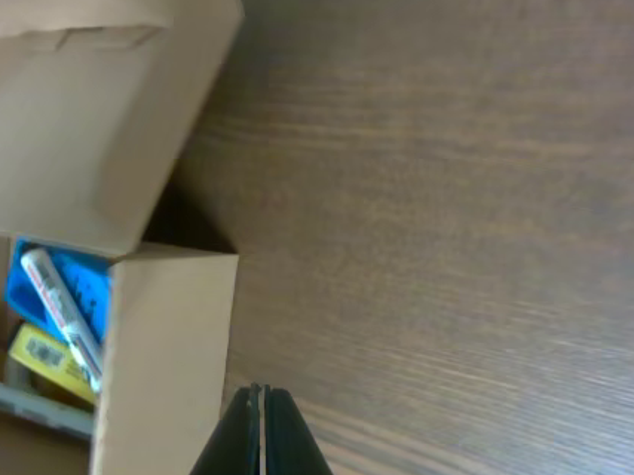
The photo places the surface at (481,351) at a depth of 23.3 cm.
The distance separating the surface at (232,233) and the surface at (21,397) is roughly 18.1 cm.
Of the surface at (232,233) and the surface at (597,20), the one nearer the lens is the surface at (597,20).
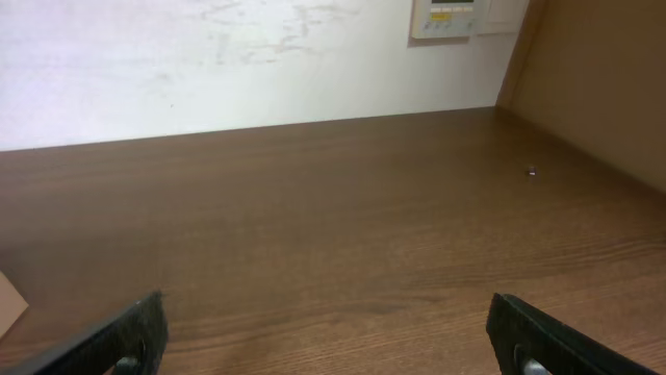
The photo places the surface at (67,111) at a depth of 52.8 cm.
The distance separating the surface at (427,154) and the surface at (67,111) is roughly 57.4 cm.
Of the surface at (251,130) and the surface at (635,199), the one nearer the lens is the surface at (635,199).
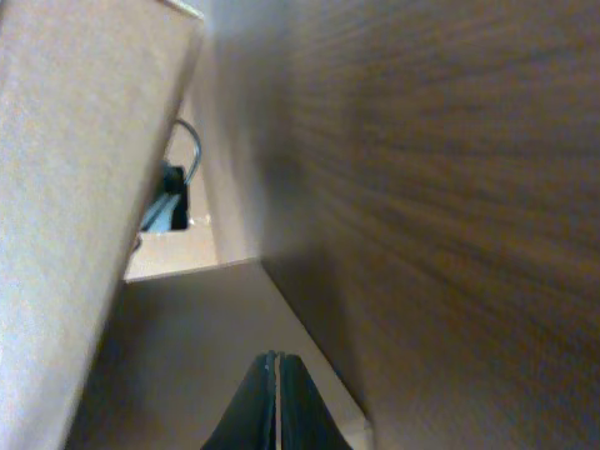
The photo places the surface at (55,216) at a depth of 9.8 cm.
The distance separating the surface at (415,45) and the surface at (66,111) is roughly 7.8 cm.
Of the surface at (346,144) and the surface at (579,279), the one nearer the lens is the surface at (579,279).
